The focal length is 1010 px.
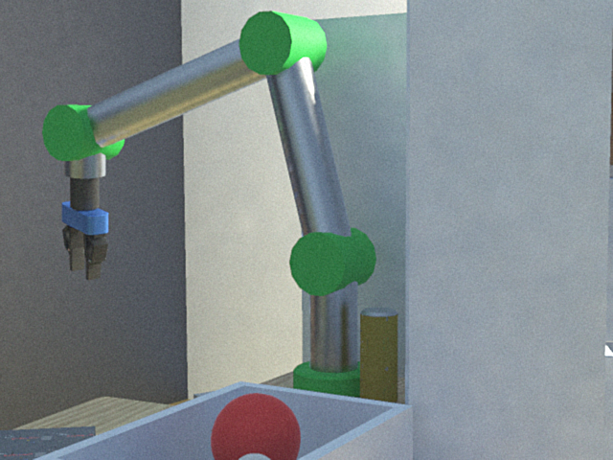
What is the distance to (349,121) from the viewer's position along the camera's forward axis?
5.238 ft

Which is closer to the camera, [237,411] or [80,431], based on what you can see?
[237,411]

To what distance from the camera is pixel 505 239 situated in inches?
37.53

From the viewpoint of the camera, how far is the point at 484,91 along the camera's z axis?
3.094 ft

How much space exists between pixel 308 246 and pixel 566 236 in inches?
22.03

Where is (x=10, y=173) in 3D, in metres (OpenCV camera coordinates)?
(-1.191, -0.225, 4.052)

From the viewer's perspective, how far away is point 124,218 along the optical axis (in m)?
4.538

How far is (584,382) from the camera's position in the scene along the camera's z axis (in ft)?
3.136

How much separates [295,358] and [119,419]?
10.307ft

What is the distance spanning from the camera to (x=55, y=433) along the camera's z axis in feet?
3.212

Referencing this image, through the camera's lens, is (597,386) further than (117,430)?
Yes

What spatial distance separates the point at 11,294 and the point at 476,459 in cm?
339.7

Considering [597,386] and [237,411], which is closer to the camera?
[237,411]

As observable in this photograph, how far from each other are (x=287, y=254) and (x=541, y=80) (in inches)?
139.61

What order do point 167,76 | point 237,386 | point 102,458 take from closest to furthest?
point 102,458
point 237,386
point 167,76

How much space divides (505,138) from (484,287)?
5.62 inches

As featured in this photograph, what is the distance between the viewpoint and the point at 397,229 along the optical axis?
5.143ft

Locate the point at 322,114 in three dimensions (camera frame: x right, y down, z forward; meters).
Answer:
(0.023, -0.170, 1.483)

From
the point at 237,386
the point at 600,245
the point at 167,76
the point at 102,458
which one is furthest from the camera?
the point at 167,76

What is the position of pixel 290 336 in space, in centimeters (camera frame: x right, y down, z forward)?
(-7.0, 47.5, 448.6)

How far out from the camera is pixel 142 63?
457.4 cm

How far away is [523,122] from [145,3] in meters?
3.858

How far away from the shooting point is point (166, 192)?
15.529 ft
